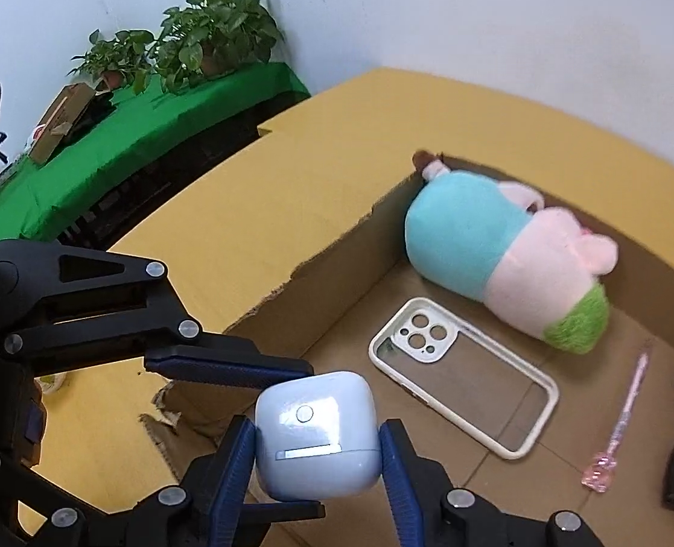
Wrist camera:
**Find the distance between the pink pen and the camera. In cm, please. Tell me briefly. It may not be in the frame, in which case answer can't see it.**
Roughly 21.4 centimetres.

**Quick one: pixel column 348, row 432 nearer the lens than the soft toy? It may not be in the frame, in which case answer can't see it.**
Yes.

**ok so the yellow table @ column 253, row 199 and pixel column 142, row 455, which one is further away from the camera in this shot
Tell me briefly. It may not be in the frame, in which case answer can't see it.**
The yellow table @ column 253, row 199.

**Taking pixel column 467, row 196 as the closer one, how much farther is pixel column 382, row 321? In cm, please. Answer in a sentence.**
The gap is 5.1 centimetres.

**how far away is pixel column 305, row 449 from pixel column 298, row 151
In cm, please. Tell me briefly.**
About 52.4 centimetres.

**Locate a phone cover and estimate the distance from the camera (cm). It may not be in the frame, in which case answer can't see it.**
column 425, row 335, 29.8 centimetres

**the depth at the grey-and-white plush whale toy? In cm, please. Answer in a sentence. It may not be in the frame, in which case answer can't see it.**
can't see it

